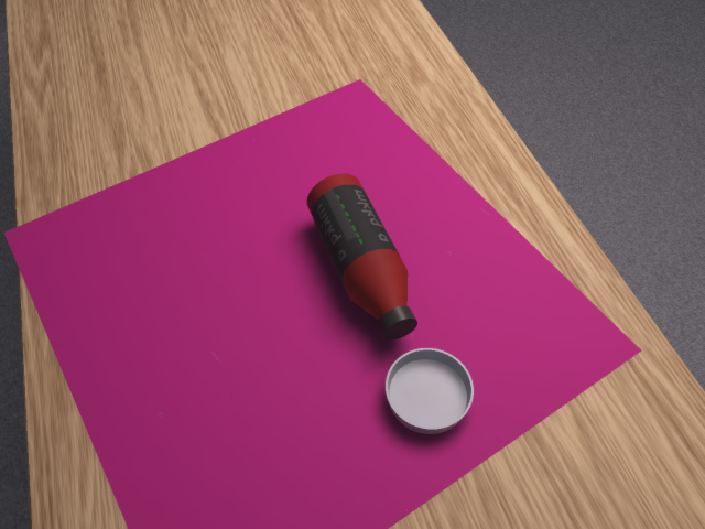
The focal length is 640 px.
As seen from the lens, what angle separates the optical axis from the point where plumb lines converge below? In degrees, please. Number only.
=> 36
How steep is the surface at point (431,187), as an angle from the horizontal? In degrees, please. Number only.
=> 0
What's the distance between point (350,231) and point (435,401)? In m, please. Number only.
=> 0.16
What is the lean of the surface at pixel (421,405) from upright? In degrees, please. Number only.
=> 90
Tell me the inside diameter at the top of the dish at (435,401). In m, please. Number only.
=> 0.07
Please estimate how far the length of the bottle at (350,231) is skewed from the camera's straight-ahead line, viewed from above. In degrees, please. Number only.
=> 20
